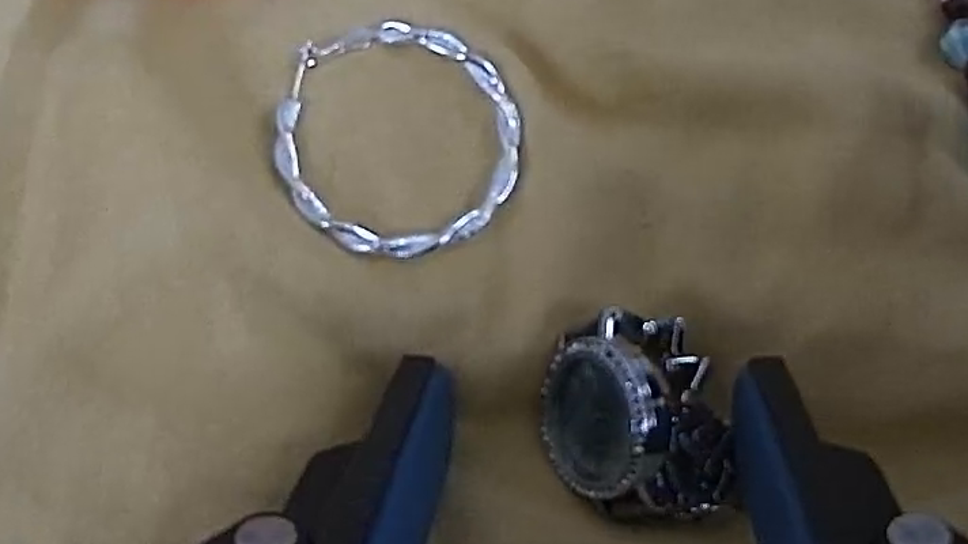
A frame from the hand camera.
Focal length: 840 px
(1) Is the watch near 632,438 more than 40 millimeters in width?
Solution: No
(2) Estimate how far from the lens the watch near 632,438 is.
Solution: 10.1 centimeters
